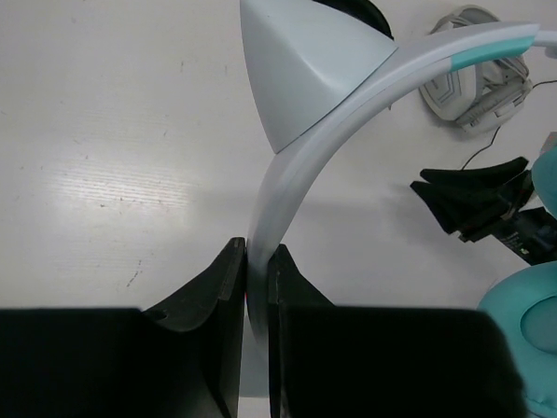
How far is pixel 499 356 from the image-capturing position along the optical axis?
3.2 centimetres

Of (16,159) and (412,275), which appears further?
(412,275)

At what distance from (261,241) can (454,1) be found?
0.73 m

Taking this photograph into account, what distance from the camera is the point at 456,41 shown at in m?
0.10

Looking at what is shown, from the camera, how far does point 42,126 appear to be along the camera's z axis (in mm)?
477

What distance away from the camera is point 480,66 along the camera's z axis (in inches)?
21.89

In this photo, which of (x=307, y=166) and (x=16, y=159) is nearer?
(x=307, y=166)

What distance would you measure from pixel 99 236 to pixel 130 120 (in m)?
0.17

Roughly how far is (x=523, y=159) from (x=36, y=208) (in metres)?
0.59

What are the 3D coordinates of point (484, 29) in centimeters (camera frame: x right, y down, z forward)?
(5.9, -5.1, 10.4)

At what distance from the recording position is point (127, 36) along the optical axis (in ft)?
1.68

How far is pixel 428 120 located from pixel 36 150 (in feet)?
1.99

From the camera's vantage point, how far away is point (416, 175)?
0.62 metres

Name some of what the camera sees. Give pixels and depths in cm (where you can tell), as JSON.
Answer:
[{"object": "headphones", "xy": [535, 343], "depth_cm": 16.0}, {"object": "band", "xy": [349, 91]}]

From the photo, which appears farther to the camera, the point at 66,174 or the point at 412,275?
the point at 412,275

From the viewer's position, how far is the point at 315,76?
0.362ft

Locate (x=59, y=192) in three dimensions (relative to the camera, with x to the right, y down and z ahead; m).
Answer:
(-0.292, -0.022, 0.479)

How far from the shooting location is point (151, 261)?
0.51 metres
